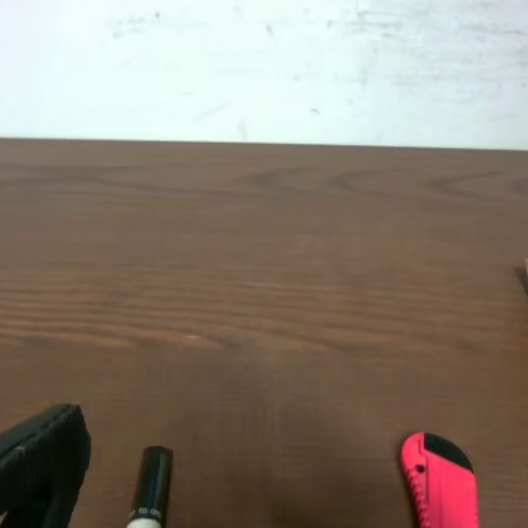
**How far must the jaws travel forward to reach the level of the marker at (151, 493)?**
~0.086 metres

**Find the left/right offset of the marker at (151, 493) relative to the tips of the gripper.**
left by 0.073 metres

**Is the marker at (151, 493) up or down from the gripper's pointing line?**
down

